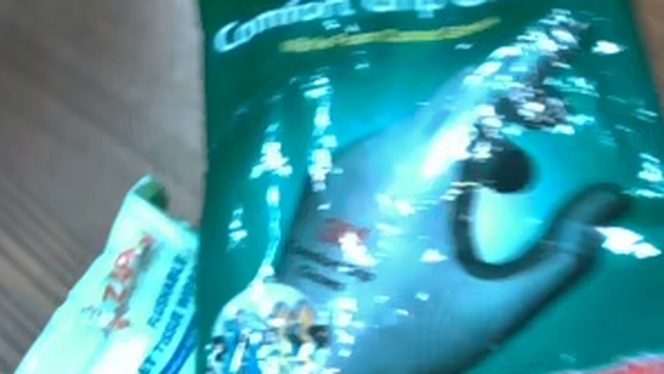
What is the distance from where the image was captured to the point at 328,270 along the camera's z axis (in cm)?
19.7

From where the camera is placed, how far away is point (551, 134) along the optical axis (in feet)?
0.64

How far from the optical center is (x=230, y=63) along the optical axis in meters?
0.24

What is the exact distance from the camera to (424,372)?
0.17 meters

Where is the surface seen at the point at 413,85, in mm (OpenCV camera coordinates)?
(24, -29, 214)

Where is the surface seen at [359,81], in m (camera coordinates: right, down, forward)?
(0.009, -0.031, 0.219)

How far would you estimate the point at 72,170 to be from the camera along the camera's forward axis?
0.922 ft

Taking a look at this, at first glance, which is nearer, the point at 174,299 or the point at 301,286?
the point at 301,286

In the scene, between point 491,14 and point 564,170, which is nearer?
point 564,170

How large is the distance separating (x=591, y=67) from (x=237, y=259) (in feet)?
0.37

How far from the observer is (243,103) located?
0.750 feet

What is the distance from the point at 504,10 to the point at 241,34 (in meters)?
0.08

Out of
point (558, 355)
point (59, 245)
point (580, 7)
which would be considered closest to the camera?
point (558, 355)

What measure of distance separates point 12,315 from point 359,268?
15.2 centimetres

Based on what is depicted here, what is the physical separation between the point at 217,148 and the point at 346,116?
4.2 cm

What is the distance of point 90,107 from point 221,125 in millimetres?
79

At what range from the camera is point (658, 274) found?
0.17 m

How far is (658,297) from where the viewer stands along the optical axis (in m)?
0.16

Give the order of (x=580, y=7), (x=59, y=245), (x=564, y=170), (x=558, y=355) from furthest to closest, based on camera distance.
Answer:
(x=59, y=245)
(x=580, y=7)
(x=564, y=170)
(x=558, y=355)

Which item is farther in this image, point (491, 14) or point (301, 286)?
point (491, 14)

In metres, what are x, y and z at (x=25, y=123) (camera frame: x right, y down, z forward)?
(-0.114, -0.023, 0.288)

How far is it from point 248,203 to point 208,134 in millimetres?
33

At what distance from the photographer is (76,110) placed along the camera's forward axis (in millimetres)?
285
